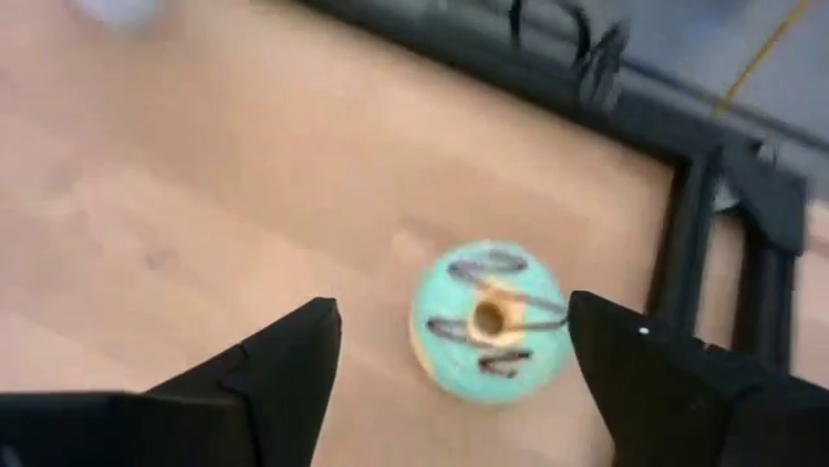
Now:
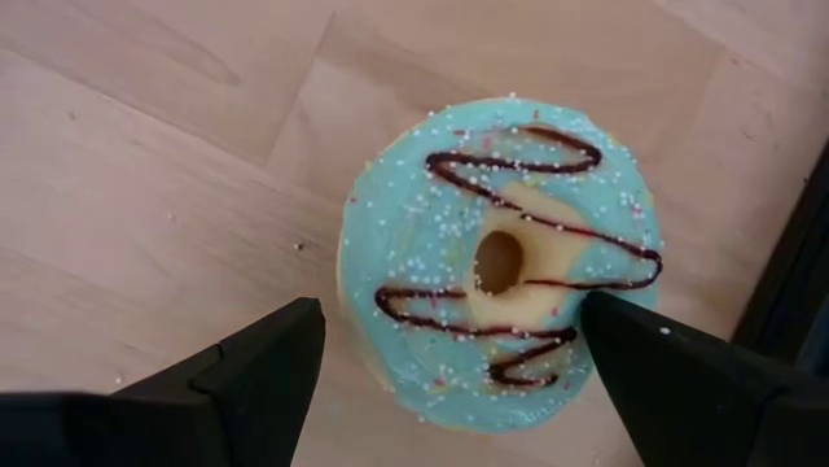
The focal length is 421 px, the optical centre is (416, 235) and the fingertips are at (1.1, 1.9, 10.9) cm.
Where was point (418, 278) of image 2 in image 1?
[444, 317]
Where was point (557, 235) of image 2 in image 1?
[513, 301]
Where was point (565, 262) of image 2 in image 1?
[519, 315]
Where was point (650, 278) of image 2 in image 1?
[564, 320]
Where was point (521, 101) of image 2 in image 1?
[490, 242]
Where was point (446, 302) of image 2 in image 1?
[456, 326]
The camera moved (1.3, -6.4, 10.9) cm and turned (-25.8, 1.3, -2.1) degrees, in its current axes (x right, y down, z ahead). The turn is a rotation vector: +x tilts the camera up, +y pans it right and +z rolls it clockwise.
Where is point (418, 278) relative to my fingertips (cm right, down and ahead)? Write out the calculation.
In image 1: (444, 317)
Lens distortion: small
Corrected for the turn = (444, 317) rotated by (25.8, -1.3, 2.1) degrees = (435, 125)
Disparity in y = 125 - 278 = -153 px
Pixels from centre = 125 - 235 = -110 px
Depth = (focal length * move down - pixels from centre * move ahead) / disparity = (421 * (-6.4) - (-110) * 10.9) / (-153) = (-2694.4 - (-1199)) / (-153) = -1495.4 / (-153) = 9.8 cm
Right of the camera = (x - centre x) * depth / focal length = (418 - 416) * 9.8 / 421 = 0.0 cm
Down from the camera = (y - centre y) * depth / focal length = (278 - 235) * 9.8 / 421 = 1.0 cm
Offset = (right, down, depth) - fingertips = (0.0, 1.0, 9.8) - (1.1, 1.9, 10.9) = (-1.1, -0.9, -1.1) cm
Between the fingers? maybe
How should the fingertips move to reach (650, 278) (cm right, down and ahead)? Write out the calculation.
In image 1: (564, 320)
Lens distortion: small
Corrected for the turn = (564, 320) rotated by (25.8, -1.3, 2.1) degrees = (555, 132)
Disparity in y = 132 - 278 = -146 px
Pixels from centre = 132 - 235 = -103 px
Depth = (focal length * move down - pixels from centre * move ahead) / disparity = (421 * (-6.4) - (-103) * 10.9) / (-146) = (-2694.4 - (-1122.7)) / (-146) = -1571.7 / (-146) = 10.8 cm
Right of the camera = (x - centre x) * depth / focal length = (650 - 416) * 10.8 / 421 = 6.0 cm
Down from the camera = (y - centre y) * depth / focal length = (278 - 235) * 10.8 / 421 = 1.1 cm
Offset = (right, down, depth) - fingertips = (6.0, 1.1, 10.8) - (1.1, 1.9, 10.9) = (4.9, -0.8, -0.1) cm
Between the fingers? no
